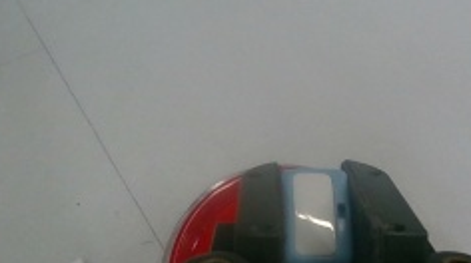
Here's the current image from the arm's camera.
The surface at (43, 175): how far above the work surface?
0 millimetres
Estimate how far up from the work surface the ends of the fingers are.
48 millimetres
